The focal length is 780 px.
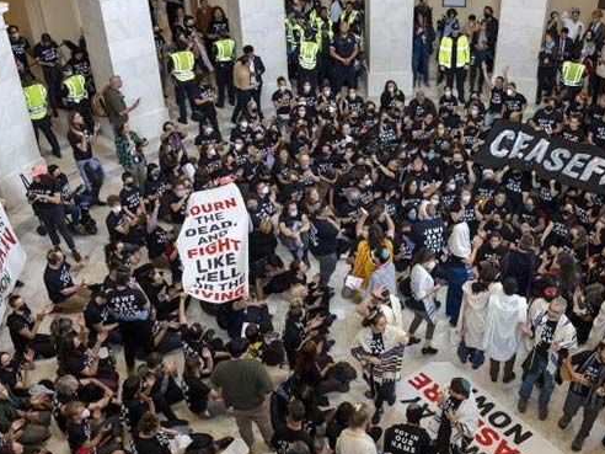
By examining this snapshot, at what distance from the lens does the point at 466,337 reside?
345 inches

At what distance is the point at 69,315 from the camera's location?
10362 millimetres

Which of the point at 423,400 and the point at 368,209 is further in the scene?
the point at 368,209

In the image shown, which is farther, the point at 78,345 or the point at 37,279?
the point at 37,279

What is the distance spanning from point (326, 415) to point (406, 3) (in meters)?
10.3

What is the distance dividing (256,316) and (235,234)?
103 cm

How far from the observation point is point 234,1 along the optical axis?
15529mm

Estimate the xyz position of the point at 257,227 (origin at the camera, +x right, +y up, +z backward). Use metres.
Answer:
(-0.57, 0.00, -10.12)

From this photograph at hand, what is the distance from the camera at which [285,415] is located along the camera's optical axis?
764cm

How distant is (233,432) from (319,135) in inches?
231

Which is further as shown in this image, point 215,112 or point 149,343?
point 215,112

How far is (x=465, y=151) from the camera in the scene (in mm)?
12272

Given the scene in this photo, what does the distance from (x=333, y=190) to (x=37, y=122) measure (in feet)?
18.5

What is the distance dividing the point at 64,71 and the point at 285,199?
619 cm

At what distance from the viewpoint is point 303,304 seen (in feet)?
28.5

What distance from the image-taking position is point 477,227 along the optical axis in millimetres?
10697

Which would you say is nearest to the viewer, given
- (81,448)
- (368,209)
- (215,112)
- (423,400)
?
(81,448)

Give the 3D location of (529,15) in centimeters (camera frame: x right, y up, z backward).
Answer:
(459, 429, -1554)

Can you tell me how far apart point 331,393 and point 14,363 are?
3405 millimetres

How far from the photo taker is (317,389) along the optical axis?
8.33m

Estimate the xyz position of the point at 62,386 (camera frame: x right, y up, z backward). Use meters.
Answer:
(-2.27, -1.52, -7.61)

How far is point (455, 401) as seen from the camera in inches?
272

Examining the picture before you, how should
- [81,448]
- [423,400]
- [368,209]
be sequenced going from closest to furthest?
1. [81,448]
2. [423,400]
3. [368,209]
